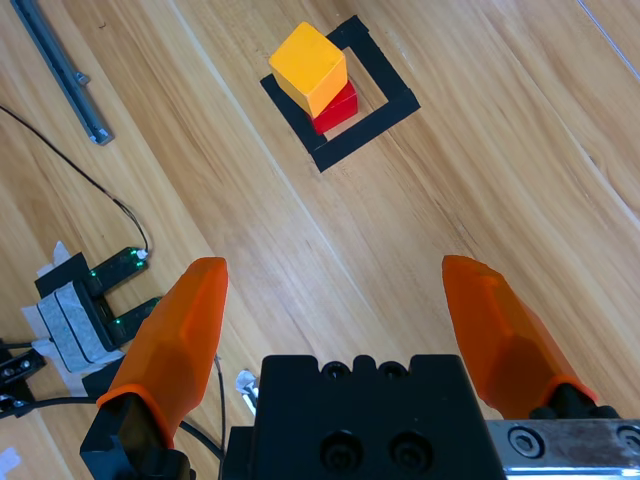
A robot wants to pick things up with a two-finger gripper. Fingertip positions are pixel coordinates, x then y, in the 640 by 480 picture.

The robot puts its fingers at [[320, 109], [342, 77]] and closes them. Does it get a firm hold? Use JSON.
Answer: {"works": false, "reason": "too_narrow"}

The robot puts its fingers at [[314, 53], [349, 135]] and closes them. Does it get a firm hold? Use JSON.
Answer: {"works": false, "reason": "finger_hits_object"}

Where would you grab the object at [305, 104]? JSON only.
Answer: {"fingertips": [[283, 122], [356, 50]]}

